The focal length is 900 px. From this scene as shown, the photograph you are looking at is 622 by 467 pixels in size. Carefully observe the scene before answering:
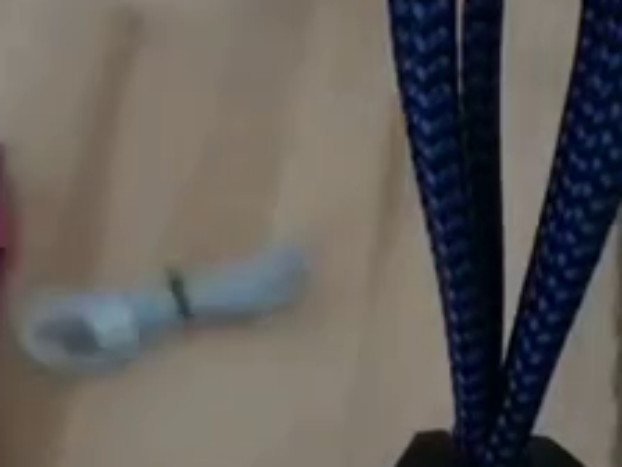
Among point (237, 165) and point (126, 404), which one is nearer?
point (126, 404)

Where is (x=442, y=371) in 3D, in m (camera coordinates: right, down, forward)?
(0.057, 0.059, 0.376)

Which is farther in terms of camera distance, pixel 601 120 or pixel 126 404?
pixel 126 404

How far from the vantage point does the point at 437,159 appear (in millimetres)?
83

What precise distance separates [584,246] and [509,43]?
38.9 centimetres

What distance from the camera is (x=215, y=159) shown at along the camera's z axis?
42.5cm

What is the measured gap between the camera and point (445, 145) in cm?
8.2

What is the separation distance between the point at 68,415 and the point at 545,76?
10.65 inches

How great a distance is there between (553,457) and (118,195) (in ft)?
1.132

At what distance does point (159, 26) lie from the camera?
46.0cm

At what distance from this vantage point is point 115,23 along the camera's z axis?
461 mm

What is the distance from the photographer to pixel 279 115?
17.11 inches

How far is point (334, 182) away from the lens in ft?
1.370

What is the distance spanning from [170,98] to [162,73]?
14mm

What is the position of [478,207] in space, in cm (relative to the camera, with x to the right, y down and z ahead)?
(1.6, -0.2, 8.5)

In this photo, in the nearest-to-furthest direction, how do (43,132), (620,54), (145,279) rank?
1. (620,54)
2. (145,279)
3. (43,132)

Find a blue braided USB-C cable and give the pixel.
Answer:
[484,132]

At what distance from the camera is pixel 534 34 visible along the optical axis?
45.2 centimetres
